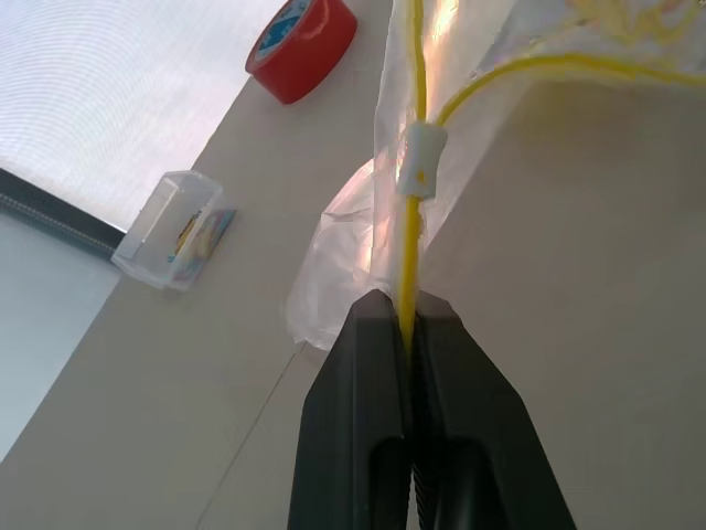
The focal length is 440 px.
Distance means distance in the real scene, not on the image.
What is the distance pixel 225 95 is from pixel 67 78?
0.24m

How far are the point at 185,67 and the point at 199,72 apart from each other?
0.070 feet

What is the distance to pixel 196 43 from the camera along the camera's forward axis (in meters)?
0.71

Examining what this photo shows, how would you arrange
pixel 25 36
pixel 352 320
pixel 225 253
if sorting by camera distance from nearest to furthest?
pixel 352 320 < pixel 225 253 < pixel 25 36

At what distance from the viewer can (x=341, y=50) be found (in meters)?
0.44

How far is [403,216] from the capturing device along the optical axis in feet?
0.27

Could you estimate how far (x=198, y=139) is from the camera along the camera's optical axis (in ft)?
2.47

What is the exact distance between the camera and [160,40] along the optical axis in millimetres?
692

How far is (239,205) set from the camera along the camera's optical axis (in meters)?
0.44

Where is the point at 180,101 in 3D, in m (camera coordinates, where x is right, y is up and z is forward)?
(-0.293, 0.286, 0.727)

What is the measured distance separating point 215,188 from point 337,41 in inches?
7.57

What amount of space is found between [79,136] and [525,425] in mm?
834

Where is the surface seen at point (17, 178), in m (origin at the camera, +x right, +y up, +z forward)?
(-0.541, 0.148, 0.687)

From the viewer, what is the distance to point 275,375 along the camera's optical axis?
0.26 m

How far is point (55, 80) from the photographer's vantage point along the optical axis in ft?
2.19

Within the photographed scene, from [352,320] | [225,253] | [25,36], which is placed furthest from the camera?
[25,36]

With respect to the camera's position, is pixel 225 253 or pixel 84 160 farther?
pixel 84 160

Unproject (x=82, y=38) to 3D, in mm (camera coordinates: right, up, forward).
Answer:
(-421, 361, 662)

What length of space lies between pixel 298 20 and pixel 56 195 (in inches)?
21.21

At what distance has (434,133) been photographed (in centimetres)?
7.8

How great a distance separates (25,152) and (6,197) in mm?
77

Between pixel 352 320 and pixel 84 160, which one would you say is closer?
pixel 352 320

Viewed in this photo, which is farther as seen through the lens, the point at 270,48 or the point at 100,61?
the point at 100,61
